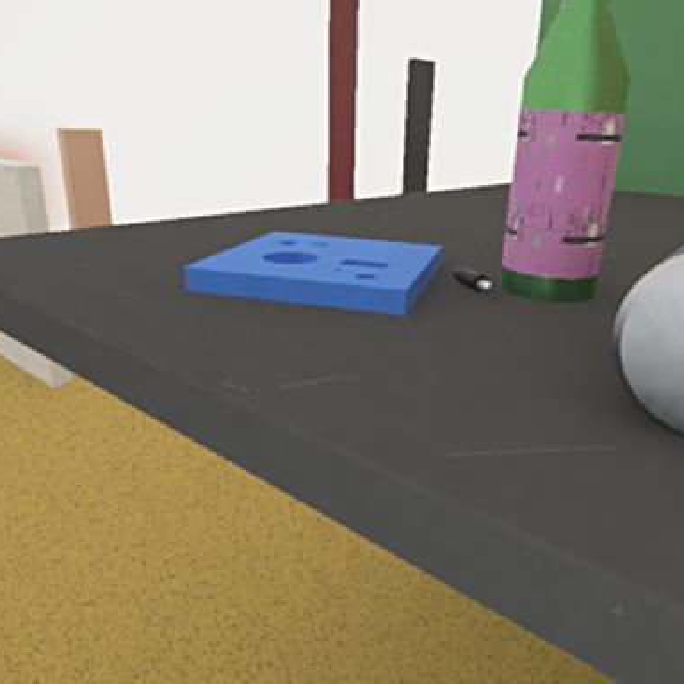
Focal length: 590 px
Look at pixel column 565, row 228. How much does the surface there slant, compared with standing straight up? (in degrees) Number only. 0
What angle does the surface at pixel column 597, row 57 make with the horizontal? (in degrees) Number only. 65
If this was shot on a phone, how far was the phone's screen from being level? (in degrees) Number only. 69
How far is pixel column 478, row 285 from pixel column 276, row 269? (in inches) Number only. 5
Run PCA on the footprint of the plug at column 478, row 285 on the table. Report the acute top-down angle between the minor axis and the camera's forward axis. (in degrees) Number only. 70
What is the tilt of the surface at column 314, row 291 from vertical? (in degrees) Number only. 1
